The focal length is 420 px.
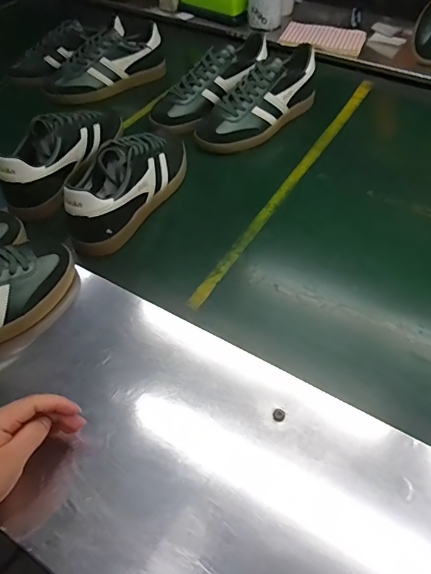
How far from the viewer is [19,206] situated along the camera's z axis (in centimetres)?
61.0

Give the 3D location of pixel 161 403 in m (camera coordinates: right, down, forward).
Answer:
(-0.056, 0.121, 0.439)

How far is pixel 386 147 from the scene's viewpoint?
1.176 m

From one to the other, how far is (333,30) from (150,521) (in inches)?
42.35

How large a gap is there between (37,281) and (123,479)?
0.801ft

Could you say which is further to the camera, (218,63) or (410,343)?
(218,63)

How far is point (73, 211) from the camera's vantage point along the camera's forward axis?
0.539 m

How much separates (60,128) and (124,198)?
0.167 metres

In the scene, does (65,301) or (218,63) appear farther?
(218,63)

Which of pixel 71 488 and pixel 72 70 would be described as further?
pixel 72 70

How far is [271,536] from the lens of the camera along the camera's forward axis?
364 mm

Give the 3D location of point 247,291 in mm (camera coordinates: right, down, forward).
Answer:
(43, 6, 561)

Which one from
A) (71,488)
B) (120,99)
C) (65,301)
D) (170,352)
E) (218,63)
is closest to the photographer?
(71,488)

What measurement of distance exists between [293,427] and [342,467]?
0.057m

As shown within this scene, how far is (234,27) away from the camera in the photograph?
1.028 m

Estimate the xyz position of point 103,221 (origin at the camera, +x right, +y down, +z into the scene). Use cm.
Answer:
(-15.0, -8.7, 56.2)

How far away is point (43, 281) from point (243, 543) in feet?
1.139

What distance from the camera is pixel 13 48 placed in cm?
133.1

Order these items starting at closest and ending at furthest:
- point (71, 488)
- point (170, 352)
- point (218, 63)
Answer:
1. point (71, 488)
2. point (170, 352)
3. point (218, 63)

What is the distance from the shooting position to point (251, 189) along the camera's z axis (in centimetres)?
79.6

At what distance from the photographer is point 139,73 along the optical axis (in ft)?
2.911

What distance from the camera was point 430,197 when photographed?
1.187 metres

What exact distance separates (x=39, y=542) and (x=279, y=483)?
216 mm
